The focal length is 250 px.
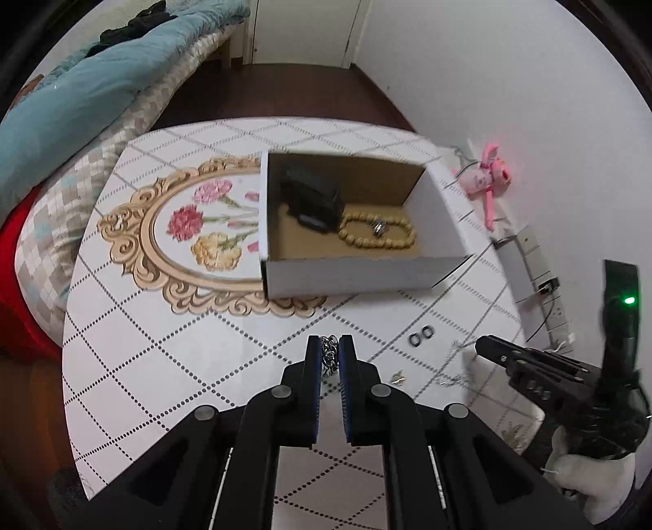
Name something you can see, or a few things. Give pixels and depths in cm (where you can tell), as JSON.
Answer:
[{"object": "wooden bead bracelet", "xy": [379, 235]}, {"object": "white cardboard box", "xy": [351, 275], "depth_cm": 19.8}, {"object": "silver chain", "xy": [329, 356]}, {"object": "gold earring", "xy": [398, 378], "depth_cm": 20.7}, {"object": "black case", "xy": [313, 200], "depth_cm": 23.3}, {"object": "teal blanket", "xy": [82, 102]}]

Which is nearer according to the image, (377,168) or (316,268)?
(316,268)

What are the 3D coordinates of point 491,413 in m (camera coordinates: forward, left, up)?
(0.204, -0.183, -0.152)

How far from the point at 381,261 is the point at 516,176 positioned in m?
0.803

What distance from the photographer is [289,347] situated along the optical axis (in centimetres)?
20.2

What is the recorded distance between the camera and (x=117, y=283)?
188mm

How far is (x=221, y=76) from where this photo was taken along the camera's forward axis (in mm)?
1253

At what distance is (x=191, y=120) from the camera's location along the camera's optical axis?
37.69 inches

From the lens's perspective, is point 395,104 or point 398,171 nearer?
point 398,171

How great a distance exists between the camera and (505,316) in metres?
0.261

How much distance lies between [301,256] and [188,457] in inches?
8.20

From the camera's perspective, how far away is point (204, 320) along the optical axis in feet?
0.646

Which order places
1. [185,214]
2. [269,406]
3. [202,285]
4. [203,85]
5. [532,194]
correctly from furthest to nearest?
[203,85], [532,194], [185,214], [202,285], [269,406]

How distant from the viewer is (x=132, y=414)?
14.3 centimetres

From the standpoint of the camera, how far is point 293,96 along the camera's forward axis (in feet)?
3.924

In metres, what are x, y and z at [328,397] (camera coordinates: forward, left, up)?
(0.190, -0.001, -0.100)

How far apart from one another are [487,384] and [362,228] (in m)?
0.228

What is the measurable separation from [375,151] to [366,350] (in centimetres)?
29.4
